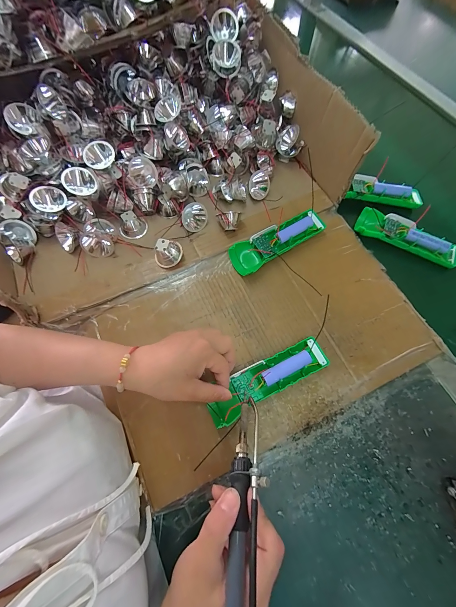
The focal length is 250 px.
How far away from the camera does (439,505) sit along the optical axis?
0.274 m

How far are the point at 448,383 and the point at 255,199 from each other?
0.371 metres

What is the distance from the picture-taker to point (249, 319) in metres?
0.360

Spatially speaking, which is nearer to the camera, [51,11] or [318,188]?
[51,11]

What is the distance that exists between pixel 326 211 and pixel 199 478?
421 millimetres

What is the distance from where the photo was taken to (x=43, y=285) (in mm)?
349

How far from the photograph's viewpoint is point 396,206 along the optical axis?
1.379 feet

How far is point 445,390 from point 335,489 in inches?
7.25

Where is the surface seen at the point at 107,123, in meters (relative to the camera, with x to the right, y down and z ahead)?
(-0.185, -0.278, 0.391)

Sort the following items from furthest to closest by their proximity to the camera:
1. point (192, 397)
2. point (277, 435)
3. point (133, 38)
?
point (133, 38)
point (277, 435)
point (192, 397)

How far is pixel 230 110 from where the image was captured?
1.284 ft

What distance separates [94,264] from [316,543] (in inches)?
17.18

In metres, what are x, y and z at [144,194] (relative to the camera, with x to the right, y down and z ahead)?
(-0.124, -0.164, 0.380)

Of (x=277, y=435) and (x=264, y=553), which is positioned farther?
(x=277, y=435)

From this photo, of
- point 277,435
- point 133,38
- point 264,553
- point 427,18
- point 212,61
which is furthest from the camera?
point 427,18

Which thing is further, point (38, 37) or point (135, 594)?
point (38, 37)

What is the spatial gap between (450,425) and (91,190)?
55.8 cm

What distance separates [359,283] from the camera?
0.370 m

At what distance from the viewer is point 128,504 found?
22.9 cm

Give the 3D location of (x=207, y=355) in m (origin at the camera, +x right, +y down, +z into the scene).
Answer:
(-0.021, 0.053, 0.260)

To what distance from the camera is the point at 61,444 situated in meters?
0.207

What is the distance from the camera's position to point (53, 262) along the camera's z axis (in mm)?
365

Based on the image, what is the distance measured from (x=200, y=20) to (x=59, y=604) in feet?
2.101
